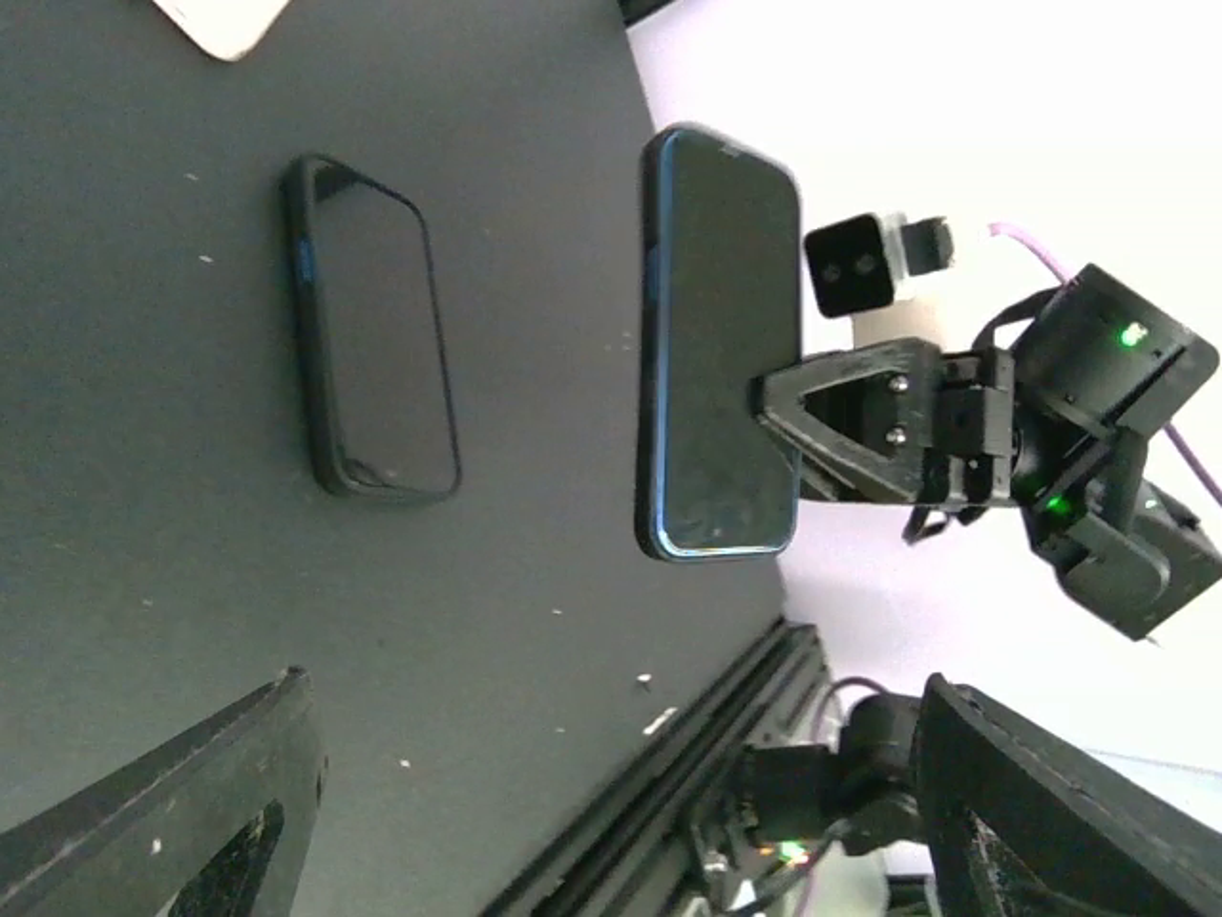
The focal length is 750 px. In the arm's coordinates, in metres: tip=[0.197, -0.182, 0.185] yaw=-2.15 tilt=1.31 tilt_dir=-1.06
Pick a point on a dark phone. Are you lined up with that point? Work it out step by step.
Dark phone: at (379, 415)
Spot straight below the gripper: left of the image
Gap right in the image ≈ 0.076 m
Gap up in the image ≈ 0.160 m
Image right, in the arm's axes = (cos(yaw), sin(yaw)) = (cos(-2.15), sin(-2.15)) = (-0.547, -0.837)
Image up, in the arm's axes = (-sin(yaw), cos(yaw)) = (0.837, -0.547)
Move = gap right × image right + gap up × image up = 0.076 × (-0.547, -0.837) + 0.160 × (0.837, -0.547) = (0.092, -0.151) m
Goal = tip + move = (0.197, -0.182) + (0.092, -0.151) = (0.289, -0.333) m
Length of the move = √(0.092² + (-0.151)²) = 0.177 m
Lined up (within 0.02 m)? 0.177 ≥ 0.02, so no
